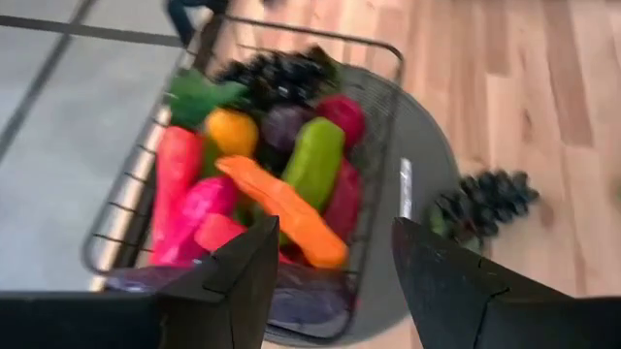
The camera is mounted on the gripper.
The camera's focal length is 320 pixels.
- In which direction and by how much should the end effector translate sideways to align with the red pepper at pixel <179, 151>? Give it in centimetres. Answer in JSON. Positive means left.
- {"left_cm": 13.2}
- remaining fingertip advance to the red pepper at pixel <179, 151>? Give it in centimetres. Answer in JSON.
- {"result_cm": 18.1}
